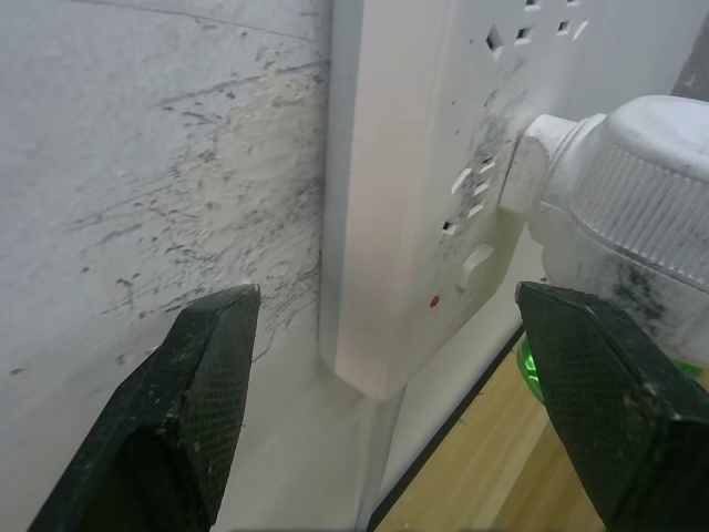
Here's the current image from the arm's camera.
Input: What is the distance between the camera and the spot at (628, 159)? I need it in metres.
Output: 0.088
Input: How far into the scene is the spot at (281, 43), counting from the camera? I need it in metres.
Output: 0.087
Input: please estimate depth for the power strip @ (410, 188)
I need it in metres.
Output: 0.096
Input: Find the distance between the spot at (340, 268) and the power strip @ (410, 188). I need it in metres.
Output: 0.035
Input: Work out how far the spot at (281, 43) is from the spot at (628, 159). I need it in metres.
Output: 0.074
Input: For the spot at (184, 133) and the spot at (357, 416), whose distance to the camera is larger?
Output: spot at (357, 416)
Input: Under 0.29 metres from the camera, the spot at (340, 268)? Write 1 for yes and 0 for no.
Output: 1
Input: What's the camera depth reading for the spot at (218, 157)? I need it in metres.
Output: 0.089
